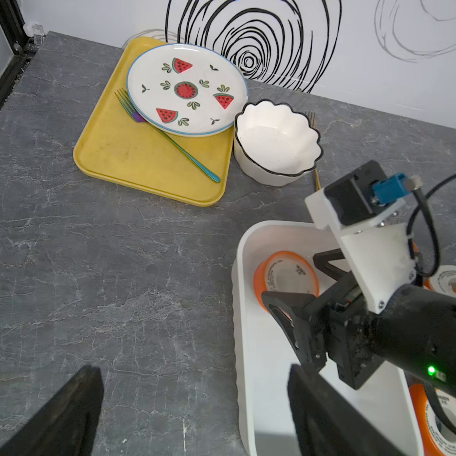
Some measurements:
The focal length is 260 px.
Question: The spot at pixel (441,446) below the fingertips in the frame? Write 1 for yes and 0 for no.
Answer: 1.

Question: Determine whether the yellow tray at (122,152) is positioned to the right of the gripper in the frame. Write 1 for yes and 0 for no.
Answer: 0

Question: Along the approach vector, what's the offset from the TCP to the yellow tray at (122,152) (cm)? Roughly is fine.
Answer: 33 centimetres.

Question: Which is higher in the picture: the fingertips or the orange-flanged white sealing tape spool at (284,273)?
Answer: The orange-flanged white sealing tape spool at (284,273).

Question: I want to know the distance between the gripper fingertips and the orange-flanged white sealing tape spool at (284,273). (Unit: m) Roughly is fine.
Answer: 0.23 metres.

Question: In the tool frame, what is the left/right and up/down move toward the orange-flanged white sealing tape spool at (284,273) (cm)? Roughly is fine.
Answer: Right by 11 centimetres / down by 9 centimetres.

